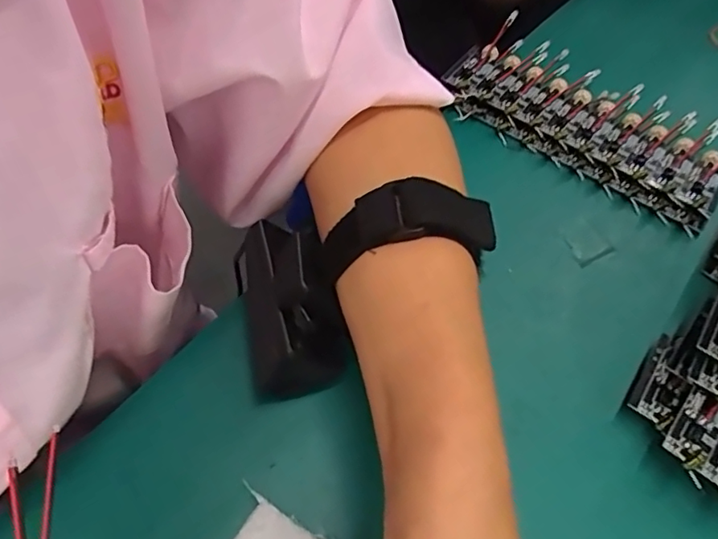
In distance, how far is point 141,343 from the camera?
243 millimetres

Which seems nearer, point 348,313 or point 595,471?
point 348,313

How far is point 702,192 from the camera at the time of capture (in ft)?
0.985

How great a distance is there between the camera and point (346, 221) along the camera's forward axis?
21.5cm

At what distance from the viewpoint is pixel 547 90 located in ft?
1.113

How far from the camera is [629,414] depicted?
0.236 metres

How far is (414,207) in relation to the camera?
0.198m

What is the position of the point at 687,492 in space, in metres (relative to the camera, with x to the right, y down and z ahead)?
(0.125, 0.085, 0.215)

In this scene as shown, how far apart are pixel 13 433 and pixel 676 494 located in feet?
0.772

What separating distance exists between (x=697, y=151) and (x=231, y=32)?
10.27 inches

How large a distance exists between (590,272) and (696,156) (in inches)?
4.01

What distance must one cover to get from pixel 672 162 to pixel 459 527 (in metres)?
0.265

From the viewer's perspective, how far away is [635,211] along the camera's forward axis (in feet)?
1.003

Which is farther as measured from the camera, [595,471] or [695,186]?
[695,186]

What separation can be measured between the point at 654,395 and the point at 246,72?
20.9 centimetres

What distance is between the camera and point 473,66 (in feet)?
1.149

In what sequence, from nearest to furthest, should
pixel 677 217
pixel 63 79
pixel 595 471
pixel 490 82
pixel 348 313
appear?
pixel 63 79 < pixel 348 313 < pixel 595 471 < pixel 677 217 < pixel 490 82

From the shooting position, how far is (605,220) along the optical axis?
0.306m

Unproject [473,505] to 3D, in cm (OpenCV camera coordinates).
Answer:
(2.8, 5.7, 13.6)

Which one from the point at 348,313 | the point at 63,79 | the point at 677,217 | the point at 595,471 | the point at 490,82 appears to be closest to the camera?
the point at 63,79

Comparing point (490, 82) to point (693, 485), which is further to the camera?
point (490, 82)

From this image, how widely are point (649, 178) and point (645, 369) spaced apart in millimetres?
113

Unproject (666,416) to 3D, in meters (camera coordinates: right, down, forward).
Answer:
(0.125, 0.060, 0.229)
